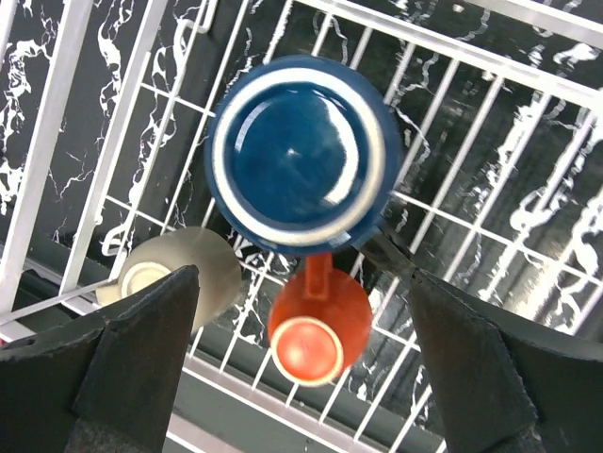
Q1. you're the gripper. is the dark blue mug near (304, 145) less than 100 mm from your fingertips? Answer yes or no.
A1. Yes

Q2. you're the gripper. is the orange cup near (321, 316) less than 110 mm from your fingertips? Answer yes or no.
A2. Yes

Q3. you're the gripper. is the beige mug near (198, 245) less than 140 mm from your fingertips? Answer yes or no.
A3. Yes

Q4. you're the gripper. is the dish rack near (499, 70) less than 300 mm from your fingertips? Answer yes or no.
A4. Yes

